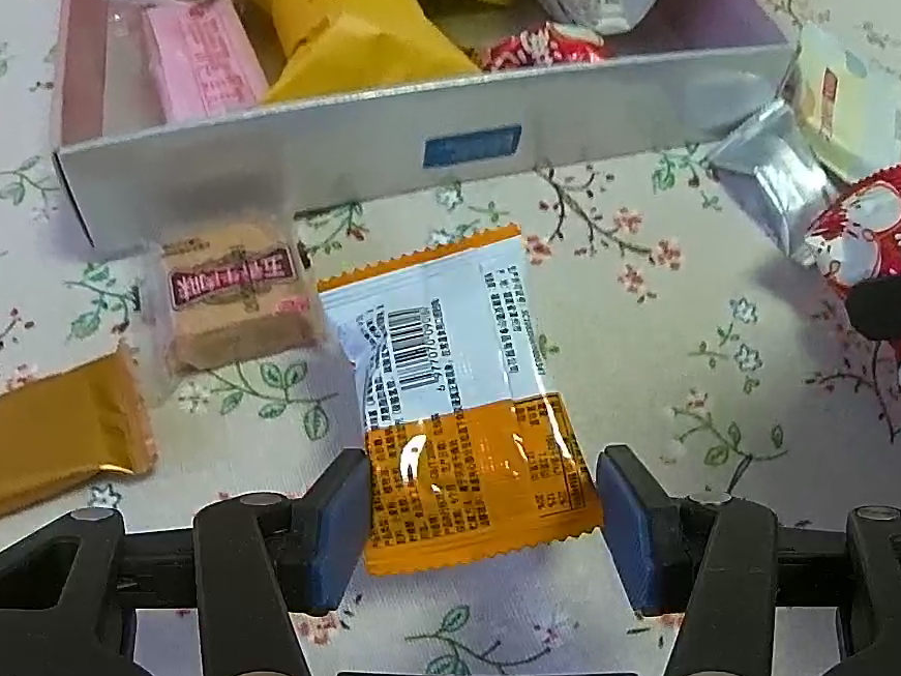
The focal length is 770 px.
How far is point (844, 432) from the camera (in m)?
0.22
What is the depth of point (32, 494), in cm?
17.3
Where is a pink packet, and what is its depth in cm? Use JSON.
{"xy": [204, 61], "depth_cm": 23.6}
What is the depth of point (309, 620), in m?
0.17
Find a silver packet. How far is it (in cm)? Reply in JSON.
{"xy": [767, 165], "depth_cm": 26.1}
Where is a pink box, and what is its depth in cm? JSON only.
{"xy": [709, 57], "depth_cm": 24.5}
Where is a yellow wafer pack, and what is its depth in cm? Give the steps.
Location: (479, 463)
Edges: (402, 256), (489, 556)
Size in pixels = sqrt((489 - 402)**2 + (556 - 256)**2) = 312 px
True size ~ 6.6 cm
Depth = focal length * true size / size in pixels = 770 * 6.6 / 312 = 16.3 cm
